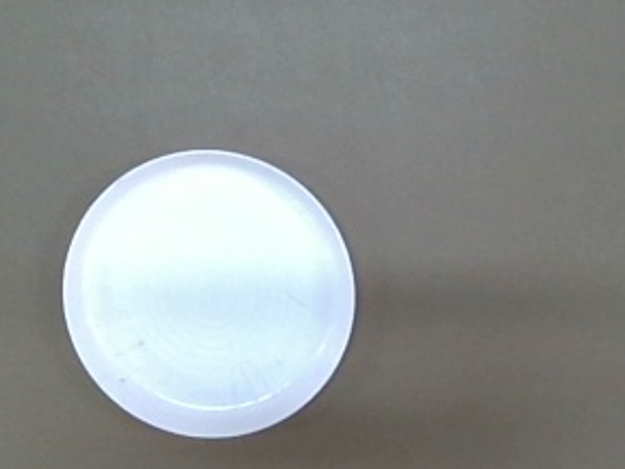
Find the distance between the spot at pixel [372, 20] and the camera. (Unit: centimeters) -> 53.1 cm
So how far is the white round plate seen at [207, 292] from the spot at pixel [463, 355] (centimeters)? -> 17.2 cm
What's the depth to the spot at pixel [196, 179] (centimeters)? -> 53.2 cm
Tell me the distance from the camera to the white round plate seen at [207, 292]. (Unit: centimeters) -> 54.3 cm
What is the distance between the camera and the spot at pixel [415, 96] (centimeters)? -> 53.4 cm
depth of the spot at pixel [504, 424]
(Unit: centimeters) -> 55.2 cm
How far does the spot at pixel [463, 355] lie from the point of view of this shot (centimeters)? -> 54.8 cm
